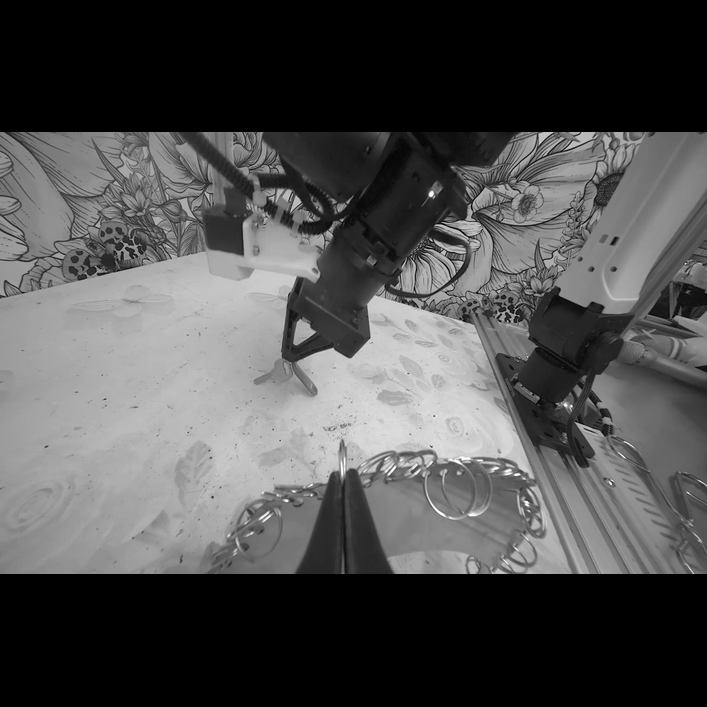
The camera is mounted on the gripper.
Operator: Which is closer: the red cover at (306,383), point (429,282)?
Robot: the red cover at (306,383)
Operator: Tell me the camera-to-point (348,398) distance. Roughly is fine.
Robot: about 12 inches
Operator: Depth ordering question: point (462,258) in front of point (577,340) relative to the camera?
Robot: no
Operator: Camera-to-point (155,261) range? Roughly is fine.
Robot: about 23 inches
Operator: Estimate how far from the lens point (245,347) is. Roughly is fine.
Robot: about 14 inches
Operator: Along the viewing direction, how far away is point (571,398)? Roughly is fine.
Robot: about 15 inches
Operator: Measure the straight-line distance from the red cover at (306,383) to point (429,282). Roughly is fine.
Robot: about 19 inches
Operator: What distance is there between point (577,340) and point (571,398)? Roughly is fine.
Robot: about 5 inches
